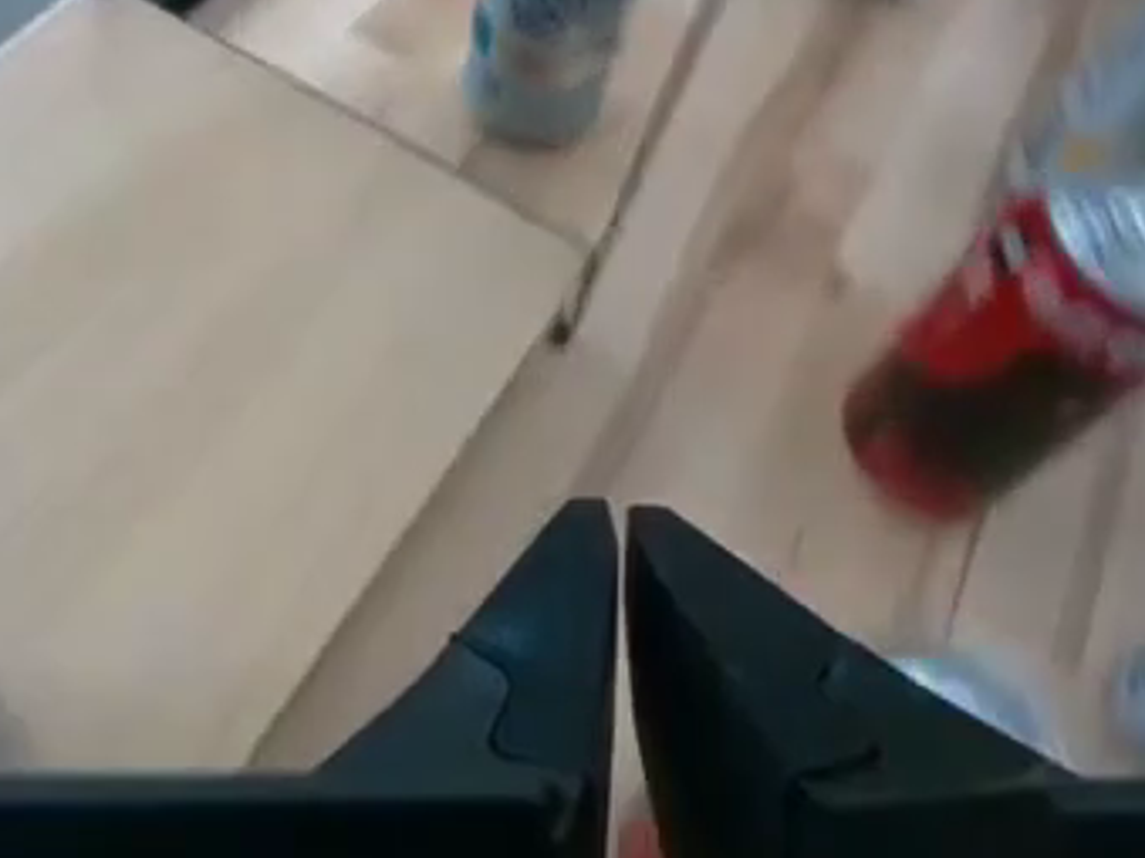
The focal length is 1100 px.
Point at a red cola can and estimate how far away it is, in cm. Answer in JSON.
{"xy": [1085, 295], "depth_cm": 28.0}
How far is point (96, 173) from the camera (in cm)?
33.3
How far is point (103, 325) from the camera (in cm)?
30.6
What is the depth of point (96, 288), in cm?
31.2
